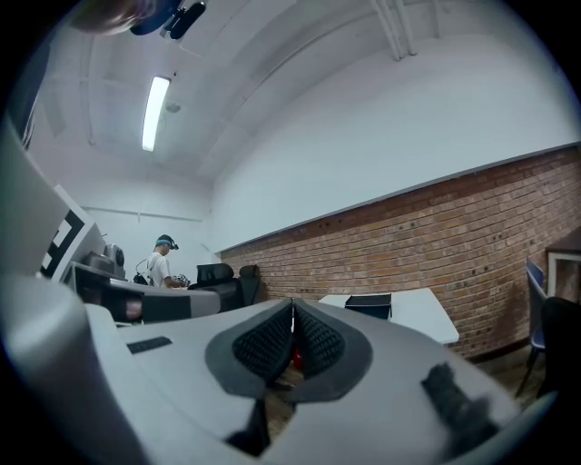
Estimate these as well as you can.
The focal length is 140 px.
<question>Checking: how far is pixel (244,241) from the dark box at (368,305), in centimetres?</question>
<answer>I'd say 158.5 centimetres.</answer>
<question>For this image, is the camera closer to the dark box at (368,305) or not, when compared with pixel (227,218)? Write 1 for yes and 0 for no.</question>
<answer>1</answer>
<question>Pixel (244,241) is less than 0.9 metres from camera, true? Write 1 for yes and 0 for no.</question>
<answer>0</answer>
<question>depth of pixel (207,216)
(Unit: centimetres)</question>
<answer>It's 273.3 centimetres away.</answer>
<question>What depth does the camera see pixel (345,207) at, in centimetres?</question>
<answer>The depth is 97.2 centimetres.</answer>
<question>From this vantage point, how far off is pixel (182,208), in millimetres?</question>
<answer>Estimated at 2339 millimetres.</answer>
